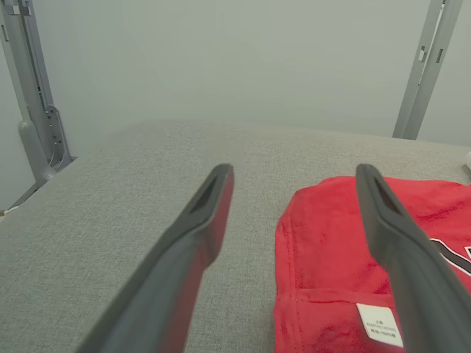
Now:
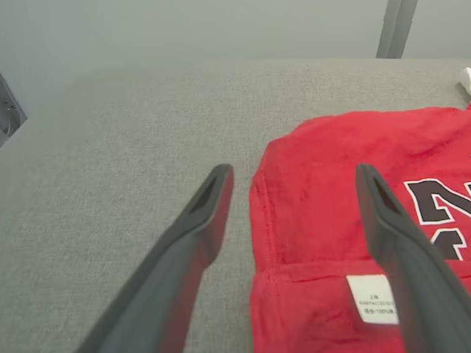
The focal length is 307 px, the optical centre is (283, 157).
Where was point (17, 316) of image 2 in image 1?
[69, 303]
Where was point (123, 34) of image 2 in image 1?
[172, 93]
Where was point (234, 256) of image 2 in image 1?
[259, 280]
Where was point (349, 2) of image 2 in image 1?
[370, 89]
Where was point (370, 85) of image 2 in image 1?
[385, 158]
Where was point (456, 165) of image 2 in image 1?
[458, 230]
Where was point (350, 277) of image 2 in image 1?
[360, 305]
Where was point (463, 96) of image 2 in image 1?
[468, 175]
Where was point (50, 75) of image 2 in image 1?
[101, 119]
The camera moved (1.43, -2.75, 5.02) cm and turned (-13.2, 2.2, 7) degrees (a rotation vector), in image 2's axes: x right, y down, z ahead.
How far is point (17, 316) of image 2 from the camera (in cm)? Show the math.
Match in image 1: (69, 303)
Lens distortion: too large to triangulate
Estimated depth ≈ 19.2 cm
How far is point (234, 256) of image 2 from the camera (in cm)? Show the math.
Match in image 1: (259, 280)
Lens distortion: small
Corrected for the turn = (259, 280) rotated by (13.2, -2.2, -7) degrees = (259, 207)
Disparity in y = 207 − 256 = -49 px
Pixels from centre = 207 − 157 = 50 px
Depth = (focal length × move down − pixels from centre × move ahead) / disparity = (307 × (-2.75) − 50 × 5.02) / (-49) = (-844.25 − 251) / (-49) = -1095.25 / (-49) = 22.4 cm
